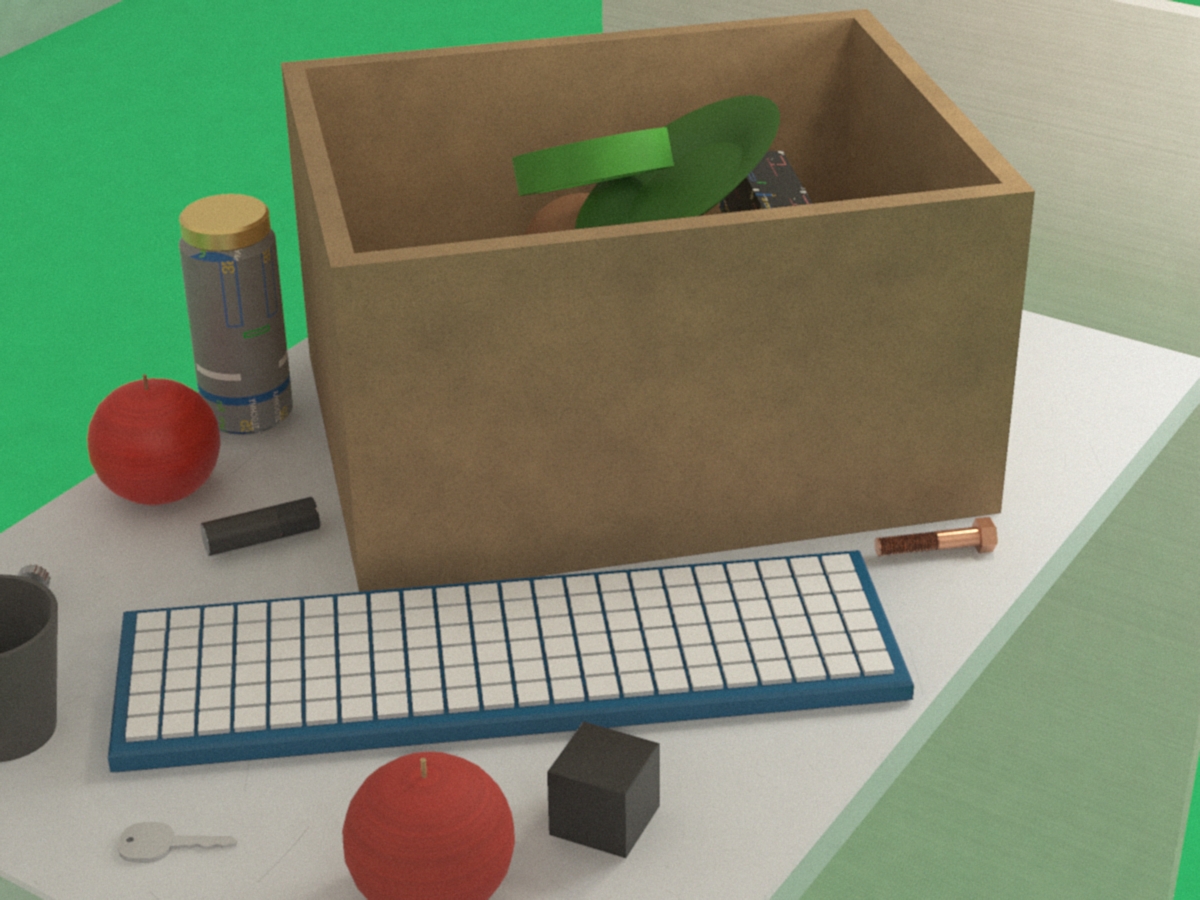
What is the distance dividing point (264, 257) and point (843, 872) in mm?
1000

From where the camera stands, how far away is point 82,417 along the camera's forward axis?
10.610ft

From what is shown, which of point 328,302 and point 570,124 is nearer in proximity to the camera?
point 328,302

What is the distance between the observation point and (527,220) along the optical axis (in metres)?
1.469

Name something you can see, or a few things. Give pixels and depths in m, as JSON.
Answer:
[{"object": "key", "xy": [161, 842], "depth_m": 1.076}, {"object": "jar", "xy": [236, 312], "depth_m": 1.360}]

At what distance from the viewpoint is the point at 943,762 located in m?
1.931

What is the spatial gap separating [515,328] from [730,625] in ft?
0.678

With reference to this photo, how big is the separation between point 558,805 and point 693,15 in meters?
0.838

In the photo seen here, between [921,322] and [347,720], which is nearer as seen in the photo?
[347,720]

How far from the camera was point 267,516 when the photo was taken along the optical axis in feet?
4.255

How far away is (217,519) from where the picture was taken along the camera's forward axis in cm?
129.3

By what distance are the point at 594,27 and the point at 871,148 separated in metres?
3.233

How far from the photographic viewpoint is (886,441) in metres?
1.277

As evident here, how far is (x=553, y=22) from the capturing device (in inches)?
181.83

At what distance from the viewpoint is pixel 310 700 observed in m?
1.152

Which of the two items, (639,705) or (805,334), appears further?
(805,334)

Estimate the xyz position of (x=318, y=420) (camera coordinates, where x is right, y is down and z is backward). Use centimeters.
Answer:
(-18.9, -2.0, -143.0)

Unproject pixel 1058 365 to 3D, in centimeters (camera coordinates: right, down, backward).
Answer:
(31.9, -5.9, -148.0)
